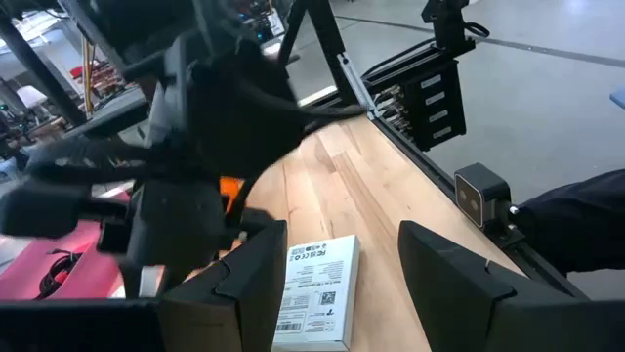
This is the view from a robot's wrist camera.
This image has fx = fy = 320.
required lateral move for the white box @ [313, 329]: left
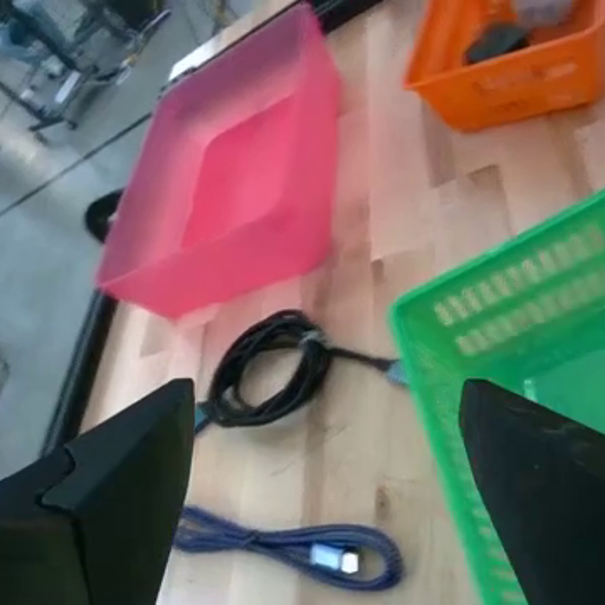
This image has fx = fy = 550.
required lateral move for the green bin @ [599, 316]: right
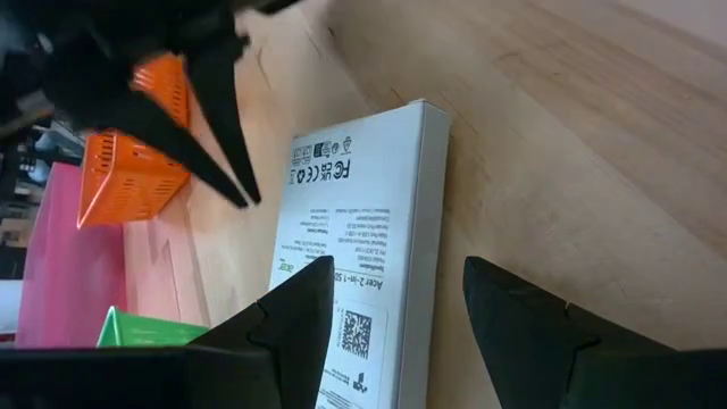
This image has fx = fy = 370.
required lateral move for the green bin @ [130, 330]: left
